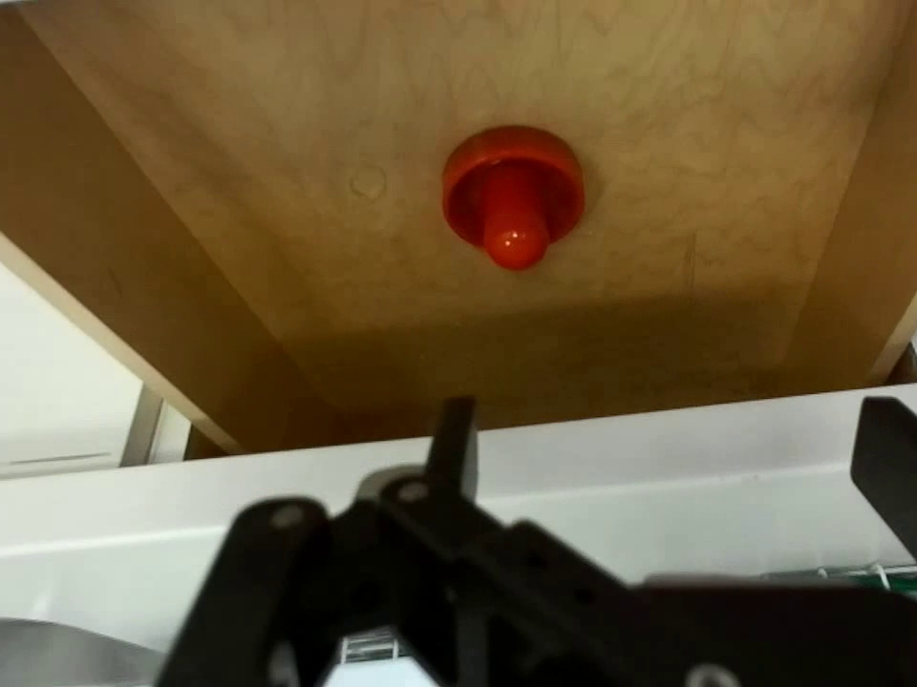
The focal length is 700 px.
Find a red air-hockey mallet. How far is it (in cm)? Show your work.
Location: (514, 197)
Opposite edges: (463, 239), (562, 140)
Apparent size = √((562 - 463)² + (239 - 140)²) = 140 px
Physical size ≈ 7.5 cm
Distance from the camera = focal length · physical size / apparent size = 700 · 7.5 / 140 = 37.5 cm
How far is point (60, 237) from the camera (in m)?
0.290
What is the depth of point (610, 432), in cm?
33.5
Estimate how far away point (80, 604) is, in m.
0.406
